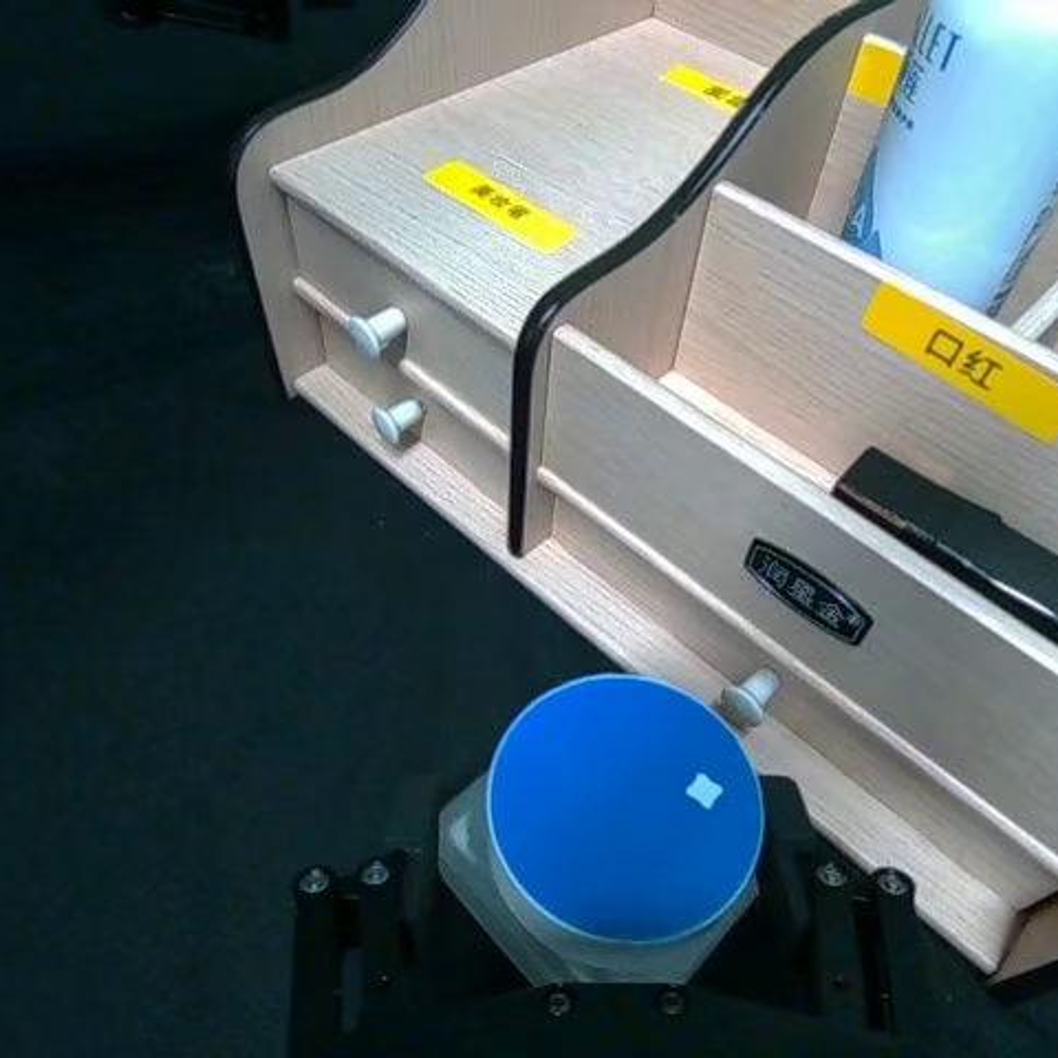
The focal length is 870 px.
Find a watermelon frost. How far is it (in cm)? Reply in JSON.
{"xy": [622, 821], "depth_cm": 16.5}
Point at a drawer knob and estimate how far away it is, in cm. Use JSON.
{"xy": [748, 699], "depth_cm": 21.5}
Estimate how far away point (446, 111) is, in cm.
27.2
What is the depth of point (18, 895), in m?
0.201
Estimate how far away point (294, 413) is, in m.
0.301
